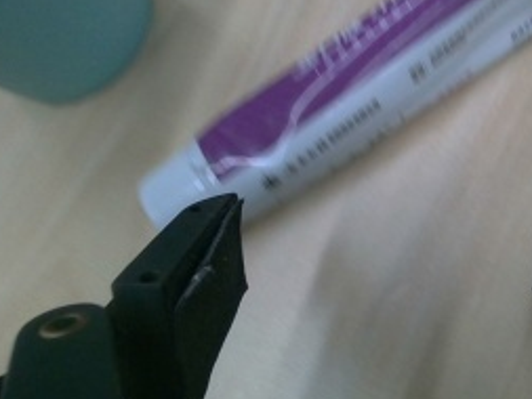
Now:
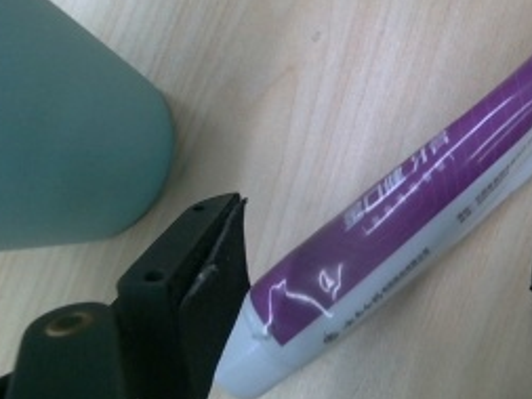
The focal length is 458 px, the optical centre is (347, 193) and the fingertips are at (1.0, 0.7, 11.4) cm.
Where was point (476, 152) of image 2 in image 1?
[433, 5]
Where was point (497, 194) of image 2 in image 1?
[455, 64]
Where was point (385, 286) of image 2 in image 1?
[331, 134]
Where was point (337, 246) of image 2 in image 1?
[287, 88]
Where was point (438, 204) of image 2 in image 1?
[391, 53]
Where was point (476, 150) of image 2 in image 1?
[433, 2]
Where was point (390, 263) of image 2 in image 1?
[338, 111]
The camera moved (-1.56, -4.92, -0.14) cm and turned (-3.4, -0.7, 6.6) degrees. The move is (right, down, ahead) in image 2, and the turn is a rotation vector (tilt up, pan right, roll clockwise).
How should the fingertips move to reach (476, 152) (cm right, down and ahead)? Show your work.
In image 1: (433, 5)
Lens distortion: small
Without the rotation = (433, 5) rotated by (3.4, 0.7, -6.6) degrees = (417, -37)
Parallax in y = -37 − 152 = -189 px
Pixels from centre = -37 − 193 = -230 px
Depth = (focal length × move down − pixels from centre × move ahead) ÷ parallax = (458 × (-4.92) − (-230) × (-0.14)) ÷ (-189) = (-2253.36 − 32.2) ÷ (-189) = -2285.56 ÷ (-189) = 12.1 cm
Right of the camera = (x − centre x) × depth ÷ focal length = (476 − 347) × 12.1 ÷ 458 = 3.4 cm
Down from the camera = (y − centre y) × depth ÷ focal length = (152 − 193) × 12.1 ÷ 458 = -1.1 cm
From the fingertips = (right, down, depth) − fingertips = (3.4, -1.1, 12.1) − (1.0, 0.7, 11.4) = (2.4, -1.8, 0.7) cm
Between the fingers? maybe
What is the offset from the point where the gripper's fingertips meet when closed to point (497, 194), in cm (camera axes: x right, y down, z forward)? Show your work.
In image 1: (455, 64)
Lens distortion: small
Without the rotation = (455, 64) rotated by (3.4, 0.7, -6.6) degrees = (446, 22)
Parallax in y = 22 − 194 = -172 px
Pixels from centre = 22 − 193 = -171 px
Depth = (focal length × move down − pixels from centre × move ahead) ÷ parallax = (458 × (-4.92) − (-171) × (-0.14)) ÷ (-172) = (-2253.36 − 23.94) ÷ (-172) = -2277.3 ÷ (-172) = 13.2 cm
Right of the camera = (x − centre x) × depth ÷ focal length = (497 − 347) × 13.2 ÷ 458 = 4.3 cm
Down from the camera = (y − centre y) × depth ÷ focal length = (194 − 193) × 13.2 ÷ 458 = 0.0 cm
From the fingertips = (right, down, depth) − fingertips = (4.3, 0.0, 13.2) − (1.0, 0.7, 11.4) = (3.3, -0.7, 1.8) cm
Between the fingers? no
